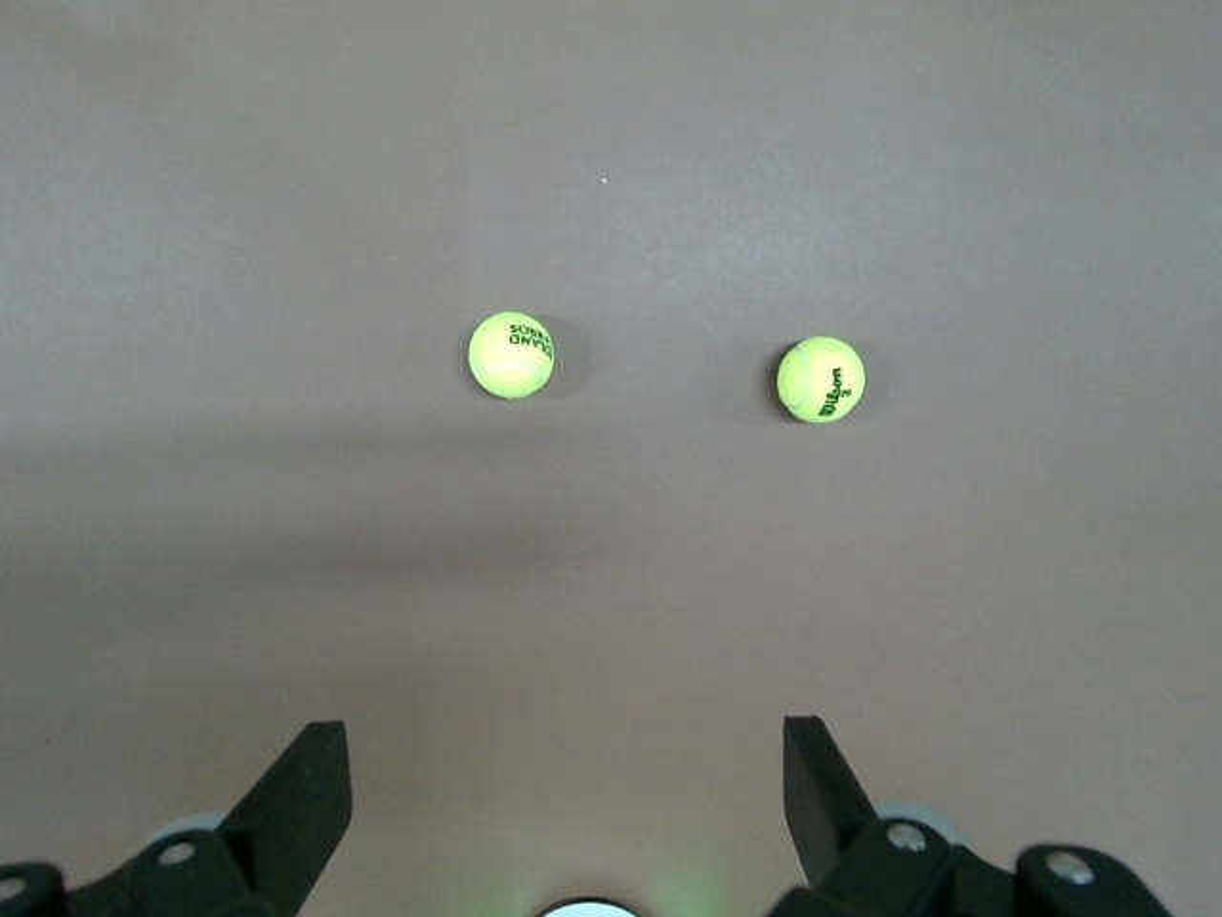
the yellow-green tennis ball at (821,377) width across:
2.7 in
